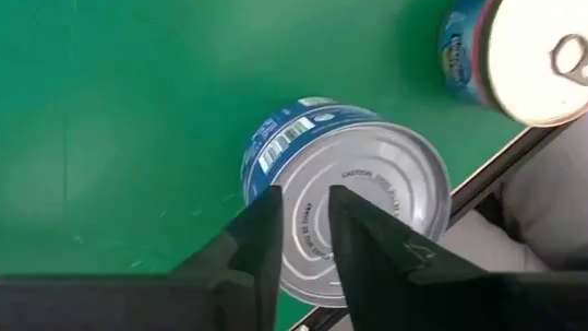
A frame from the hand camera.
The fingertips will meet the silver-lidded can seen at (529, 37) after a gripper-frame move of 107 millimeters right, 44 millimeters up and 70 millimeters forward.
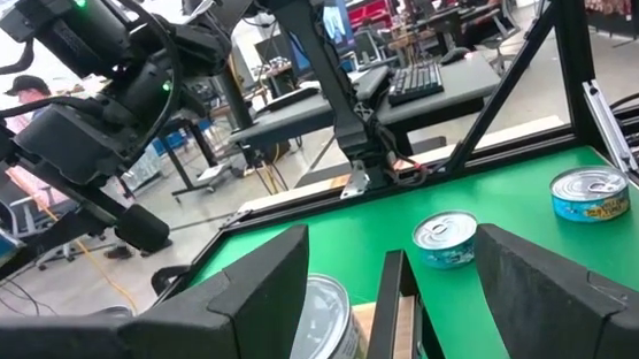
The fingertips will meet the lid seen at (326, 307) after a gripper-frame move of 26 millimeters left, 69 millimeters down and 54 millimeters forward.
